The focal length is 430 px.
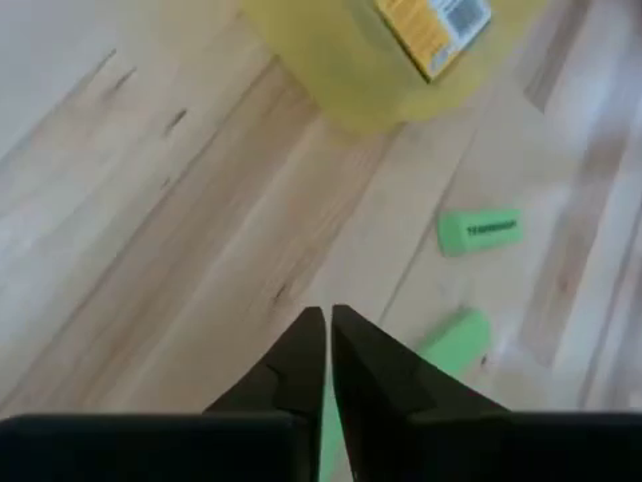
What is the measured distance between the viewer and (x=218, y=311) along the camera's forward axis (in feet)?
0.605

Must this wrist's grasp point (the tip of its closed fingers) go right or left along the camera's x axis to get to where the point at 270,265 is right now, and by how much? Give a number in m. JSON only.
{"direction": "left", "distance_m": 0.026}

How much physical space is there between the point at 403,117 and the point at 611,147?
0.698 feet

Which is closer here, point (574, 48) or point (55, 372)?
point (55, 372)

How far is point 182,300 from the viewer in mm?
177

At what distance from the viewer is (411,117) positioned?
0.253 metres

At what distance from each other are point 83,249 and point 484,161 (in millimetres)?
235

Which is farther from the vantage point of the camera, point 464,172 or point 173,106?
point 464,172

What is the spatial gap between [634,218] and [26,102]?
1.369 feet

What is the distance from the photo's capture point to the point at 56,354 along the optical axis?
0.498 feet

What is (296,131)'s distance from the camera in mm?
214

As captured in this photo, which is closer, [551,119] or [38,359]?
[38,359]

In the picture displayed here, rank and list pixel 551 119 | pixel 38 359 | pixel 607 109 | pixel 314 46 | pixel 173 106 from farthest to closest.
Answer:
pixel 607 109 → pixel 551 119 → pixel 314 46 → pixel 173 106 → pixel 38 359

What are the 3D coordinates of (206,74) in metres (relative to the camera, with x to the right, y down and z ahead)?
(-0.052, -0.076, 0.194)

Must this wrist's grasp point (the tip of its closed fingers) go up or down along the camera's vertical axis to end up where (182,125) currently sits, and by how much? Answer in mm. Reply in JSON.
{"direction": "up", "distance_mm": 71}

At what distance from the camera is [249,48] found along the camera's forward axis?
206 millimetres

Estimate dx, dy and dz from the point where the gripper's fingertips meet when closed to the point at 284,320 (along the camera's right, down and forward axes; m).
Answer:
(-0.019, 0.017, 0.090)

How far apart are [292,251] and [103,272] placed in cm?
8.3

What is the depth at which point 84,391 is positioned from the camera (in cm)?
15.5

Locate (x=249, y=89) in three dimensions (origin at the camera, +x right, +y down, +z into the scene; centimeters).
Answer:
(-3.4, -7.2, 20.4)

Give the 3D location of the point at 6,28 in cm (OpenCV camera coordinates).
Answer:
(-12.0, -8.1, 15.5)

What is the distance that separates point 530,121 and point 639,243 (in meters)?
0.148

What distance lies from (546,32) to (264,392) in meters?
0.366

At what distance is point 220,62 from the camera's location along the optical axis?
0.198 meters

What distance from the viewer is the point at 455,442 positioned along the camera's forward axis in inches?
1.78

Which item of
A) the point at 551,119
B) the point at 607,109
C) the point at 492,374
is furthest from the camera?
the point at 607,109

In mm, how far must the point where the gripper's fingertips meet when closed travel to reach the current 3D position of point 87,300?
104
